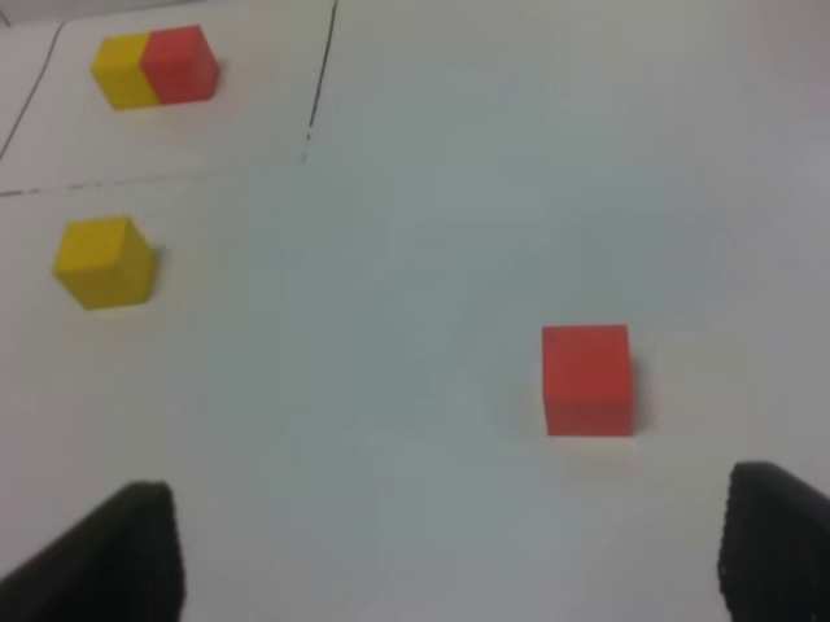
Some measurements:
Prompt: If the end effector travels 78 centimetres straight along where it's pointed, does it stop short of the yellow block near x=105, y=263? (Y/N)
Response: N

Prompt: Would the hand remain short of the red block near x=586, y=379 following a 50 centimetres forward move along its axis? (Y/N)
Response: N

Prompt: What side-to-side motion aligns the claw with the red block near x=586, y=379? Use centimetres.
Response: Roughly 8.2 centimetres right.

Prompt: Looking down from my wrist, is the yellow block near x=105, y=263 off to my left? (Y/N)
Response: Y

